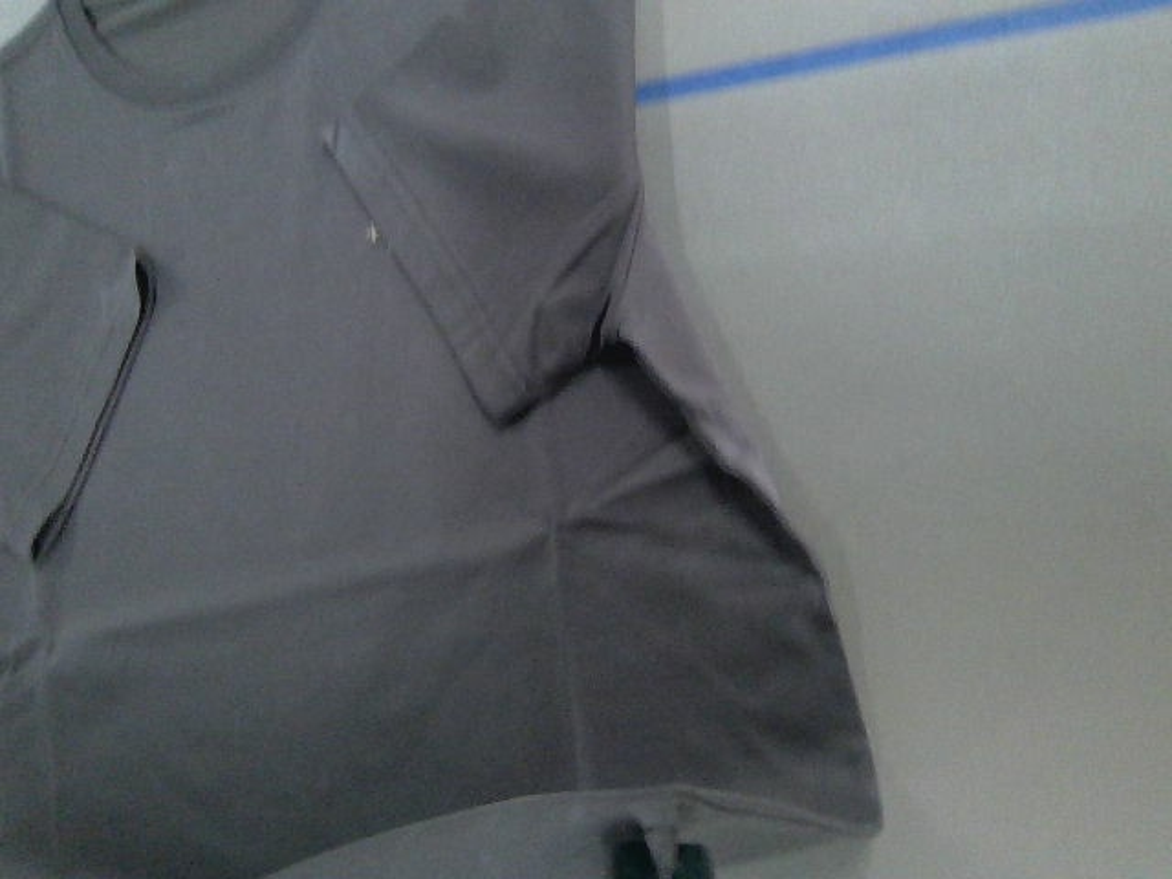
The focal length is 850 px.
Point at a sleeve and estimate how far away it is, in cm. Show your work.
Pixel: (486, 154)
Edges: (399, 265), (632, 127)
Size in pixels = √((632 − 399)² + (265 − 127)²) = 271 px
Real size ≈ 12.0 cm
Depth = focal length × real size ÷ size in pixels = 850 × 12.0 ÷ 271 = 37.6 cm
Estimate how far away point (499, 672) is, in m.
0.353
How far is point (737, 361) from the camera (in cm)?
33.9
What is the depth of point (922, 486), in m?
0.315
